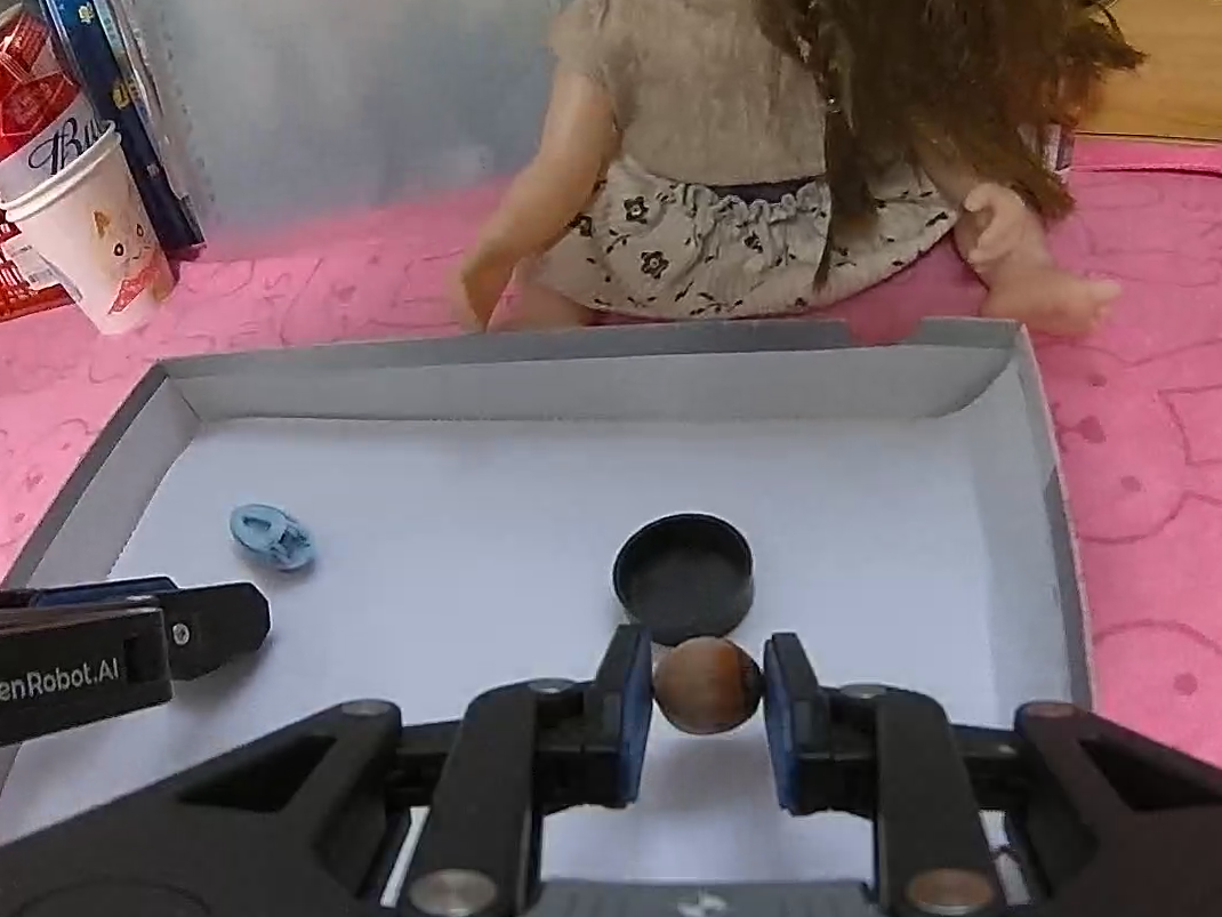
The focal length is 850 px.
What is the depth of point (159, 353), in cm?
35.1
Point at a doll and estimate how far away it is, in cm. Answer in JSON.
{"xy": [762, 61], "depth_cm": 24.4}
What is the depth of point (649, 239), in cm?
29.9
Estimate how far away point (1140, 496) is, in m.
0.210
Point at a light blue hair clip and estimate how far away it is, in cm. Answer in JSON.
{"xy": [271, 537], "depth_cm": 23.0}
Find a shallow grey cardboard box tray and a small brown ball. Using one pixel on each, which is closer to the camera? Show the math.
Shallow grey cardboard box tray: pixel (1047, 449), depth ≈ 18.5 cm
Small brown ball: pixel (707, 685), depth ≈ 13.3 cm
Depths: 13.3 < 18.5
Answer: small brown ball
